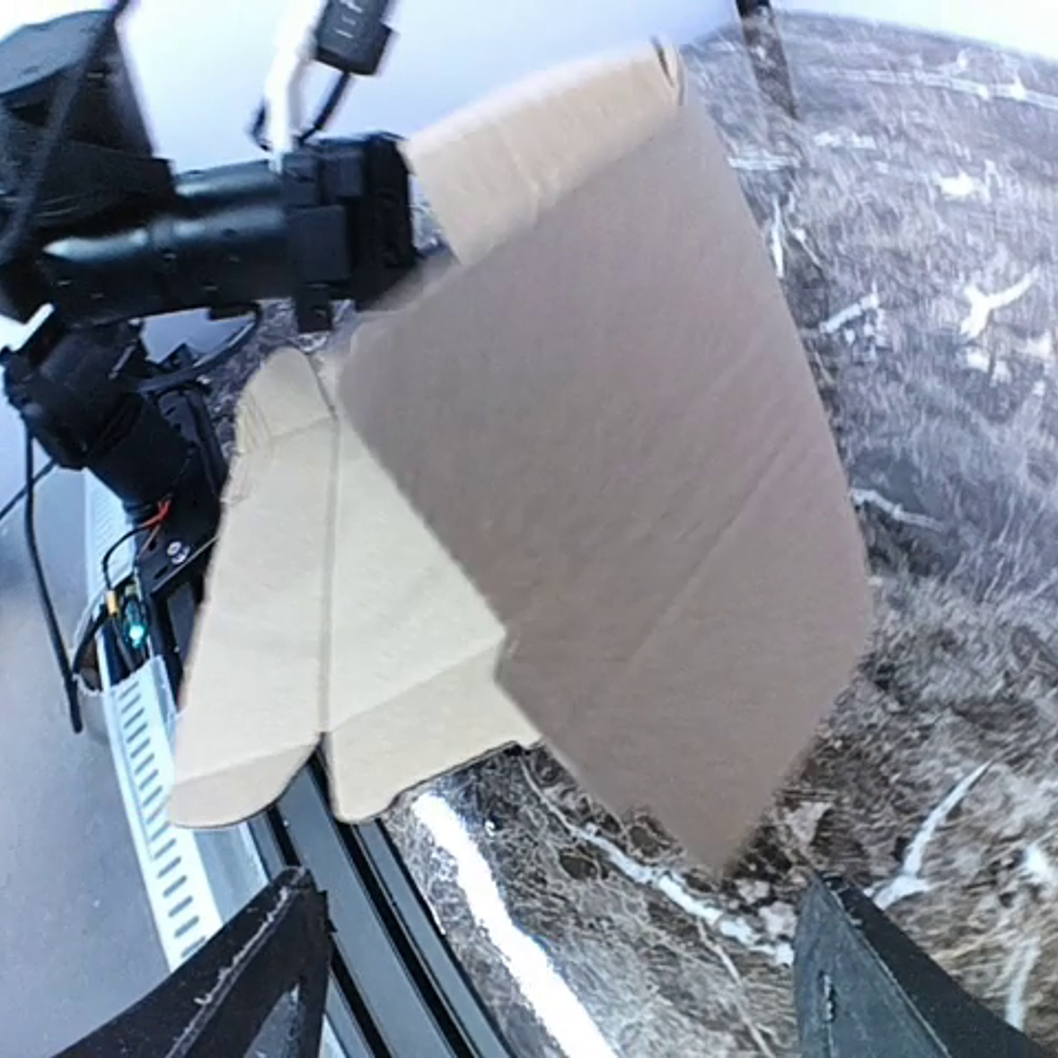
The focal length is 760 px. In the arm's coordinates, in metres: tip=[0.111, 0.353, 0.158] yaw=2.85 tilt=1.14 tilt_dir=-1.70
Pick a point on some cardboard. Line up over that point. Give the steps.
Cardboard: at (516, 468)
Going straight down, the gripper lands at: (720, 977)
Gap right in the image ≈ 0.003 m
Gap up in the image ≈ 0.056 m
Image right, in the arm's axes = (cos(yaw), sin(yaw)) = (cos(2.85), sin(2.85)) = (-0.958, 0.287)
Image up, in the arm's axes = (-sin(yaw), cos(yaw)) = (-0.287, -0.958)
Move = gap right × image right + gap up × image up = 0.003 × (-0.958, 0.287) + 0.056 × (-0.287, -0.958) = (-0.019, -0.053) m
Goal = tip + move = (0.111, 0.353) + (-0.019, -0.053) = (0.092, 0.300) m
Distance to move = √((-0.019)² + (-0.053)²) = 0.056 m
Lined up before moving (within 0.02 m)? 0.056 ≥ 0.02, so no
